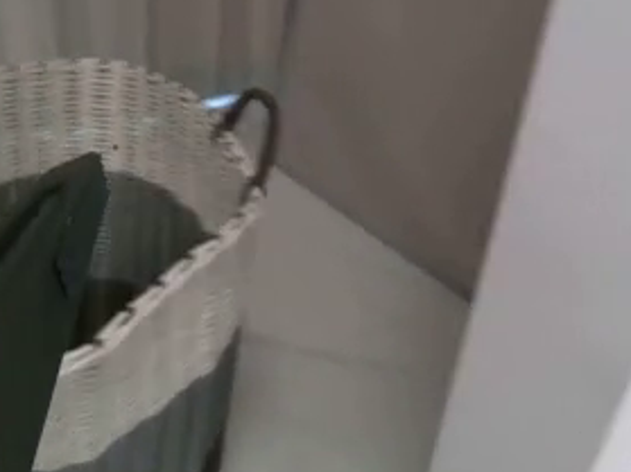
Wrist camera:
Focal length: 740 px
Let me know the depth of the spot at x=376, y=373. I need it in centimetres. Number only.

113.1

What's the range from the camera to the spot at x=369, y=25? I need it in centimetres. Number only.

140.6

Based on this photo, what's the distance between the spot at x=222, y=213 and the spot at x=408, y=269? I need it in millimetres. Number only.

643

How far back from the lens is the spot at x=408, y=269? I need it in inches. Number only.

53.8

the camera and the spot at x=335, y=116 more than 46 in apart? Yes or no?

yes

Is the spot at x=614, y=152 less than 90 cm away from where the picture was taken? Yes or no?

yes

